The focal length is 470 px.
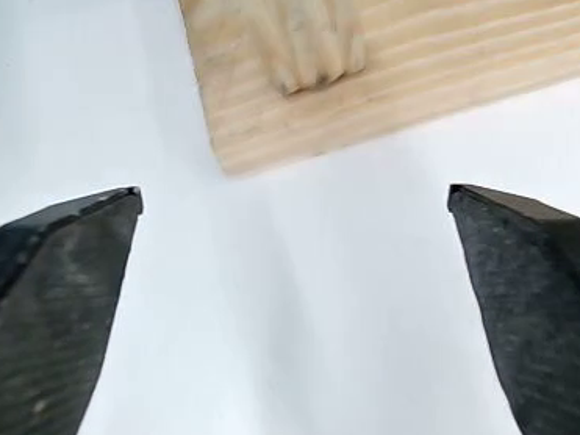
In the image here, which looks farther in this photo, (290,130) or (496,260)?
(290,130)

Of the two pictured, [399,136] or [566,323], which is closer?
[566,323]

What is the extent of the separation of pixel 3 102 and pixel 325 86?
159 millimetres

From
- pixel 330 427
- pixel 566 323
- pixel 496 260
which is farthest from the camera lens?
pixel 330 427

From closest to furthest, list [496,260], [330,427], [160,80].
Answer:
[496,260] → [330,427] → [160,80]

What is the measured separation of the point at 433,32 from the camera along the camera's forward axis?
196mm

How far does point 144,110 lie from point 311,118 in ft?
0.255

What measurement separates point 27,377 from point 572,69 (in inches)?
8.17

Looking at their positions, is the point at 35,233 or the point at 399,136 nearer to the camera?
the point at 35,233

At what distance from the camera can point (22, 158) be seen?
215 millimetres

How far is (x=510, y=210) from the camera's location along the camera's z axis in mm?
79

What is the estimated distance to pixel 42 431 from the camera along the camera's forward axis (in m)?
0.067

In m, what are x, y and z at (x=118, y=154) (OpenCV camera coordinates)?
(-0.076, -0.028, 0.206)

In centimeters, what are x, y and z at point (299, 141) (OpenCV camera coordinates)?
(0.4, -3.1, 18.9)

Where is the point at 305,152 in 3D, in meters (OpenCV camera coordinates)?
(0.006, -0.027, 0.190)

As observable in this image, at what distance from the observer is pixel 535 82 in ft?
0.611

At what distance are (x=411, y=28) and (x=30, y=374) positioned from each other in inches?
7.41

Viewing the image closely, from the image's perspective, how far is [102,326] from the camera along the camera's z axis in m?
0.084

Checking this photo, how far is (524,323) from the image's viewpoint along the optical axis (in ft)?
0.242

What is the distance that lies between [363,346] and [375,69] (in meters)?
0.110

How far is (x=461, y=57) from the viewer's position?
7.53 inches

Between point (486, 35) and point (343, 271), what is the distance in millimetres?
115

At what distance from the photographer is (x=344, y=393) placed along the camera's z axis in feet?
0.534
